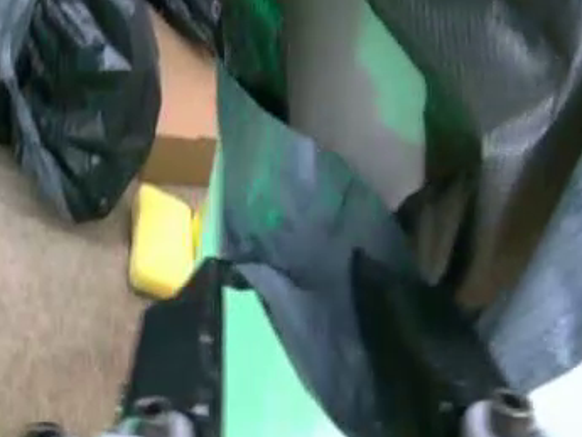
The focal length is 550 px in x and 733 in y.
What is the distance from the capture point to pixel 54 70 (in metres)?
0.539

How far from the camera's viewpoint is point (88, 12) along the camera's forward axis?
21.62 inches

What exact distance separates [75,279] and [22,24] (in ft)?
0.642

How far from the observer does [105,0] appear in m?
0.550

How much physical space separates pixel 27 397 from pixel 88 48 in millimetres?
263

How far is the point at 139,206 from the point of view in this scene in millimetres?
636

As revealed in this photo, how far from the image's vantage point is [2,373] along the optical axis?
1.513 ft

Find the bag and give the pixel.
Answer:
[439,83]

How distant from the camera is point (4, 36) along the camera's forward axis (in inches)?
20.17

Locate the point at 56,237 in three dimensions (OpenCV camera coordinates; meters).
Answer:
(-0.256, 0.015, 0.574)

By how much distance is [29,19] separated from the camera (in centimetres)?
52.8

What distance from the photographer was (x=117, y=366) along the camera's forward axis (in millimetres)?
528

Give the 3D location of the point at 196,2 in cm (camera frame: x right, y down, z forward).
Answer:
(-14.7, -24.5, 85.4)
